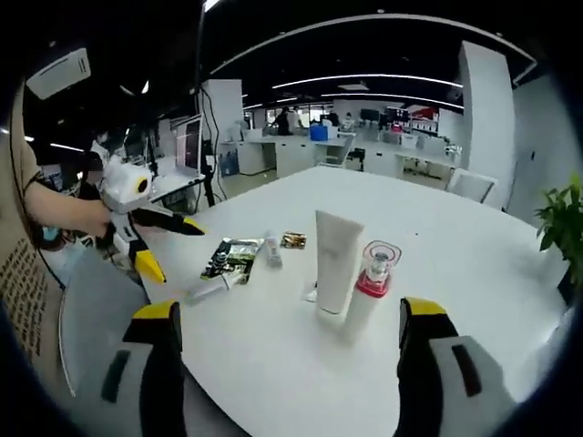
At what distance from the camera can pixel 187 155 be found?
729mm

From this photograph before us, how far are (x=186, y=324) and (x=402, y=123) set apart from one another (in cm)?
528.7

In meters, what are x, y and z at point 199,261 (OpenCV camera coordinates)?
(-0.225, 0.110, 0.439)

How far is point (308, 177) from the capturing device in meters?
1.040

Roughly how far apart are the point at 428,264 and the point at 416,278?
6.8 centimetres

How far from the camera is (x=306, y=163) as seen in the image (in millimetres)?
2826

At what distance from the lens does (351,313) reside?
0.729 feet

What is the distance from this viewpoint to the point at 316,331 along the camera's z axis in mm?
267

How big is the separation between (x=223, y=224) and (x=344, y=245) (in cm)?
48.7

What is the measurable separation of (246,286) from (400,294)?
1.021 ft

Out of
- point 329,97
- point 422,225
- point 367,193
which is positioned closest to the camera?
point 422,225

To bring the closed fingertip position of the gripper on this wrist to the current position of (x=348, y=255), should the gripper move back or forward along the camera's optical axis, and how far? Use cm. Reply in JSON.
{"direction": "forward", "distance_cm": 8.4}

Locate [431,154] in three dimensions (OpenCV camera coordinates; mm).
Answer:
(2131, -960, 2179)

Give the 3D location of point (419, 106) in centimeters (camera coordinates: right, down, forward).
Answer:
(348.3, -300.6, 358.6)

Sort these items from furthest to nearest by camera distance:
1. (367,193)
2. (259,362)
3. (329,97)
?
(329,97) > (367,193) > (259,362)

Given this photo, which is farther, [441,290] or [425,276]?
[425,276]

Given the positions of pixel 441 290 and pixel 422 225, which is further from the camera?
pixel 422 225

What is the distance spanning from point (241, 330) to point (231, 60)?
4.458m

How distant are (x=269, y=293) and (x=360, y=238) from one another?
227 millimetres

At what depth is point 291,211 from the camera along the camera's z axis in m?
0.665

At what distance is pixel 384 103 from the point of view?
4.093 metres

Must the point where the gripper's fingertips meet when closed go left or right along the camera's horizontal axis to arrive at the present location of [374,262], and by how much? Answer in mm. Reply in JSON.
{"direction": "right", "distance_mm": 78}

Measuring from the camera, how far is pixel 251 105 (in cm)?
489.8

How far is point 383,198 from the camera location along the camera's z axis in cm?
73.6

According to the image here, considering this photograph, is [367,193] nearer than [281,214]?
No

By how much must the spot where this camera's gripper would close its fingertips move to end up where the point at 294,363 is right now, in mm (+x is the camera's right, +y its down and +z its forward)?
(-3, 155, 91)

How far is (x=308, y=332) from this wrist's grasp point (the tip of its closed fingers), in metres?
0.191
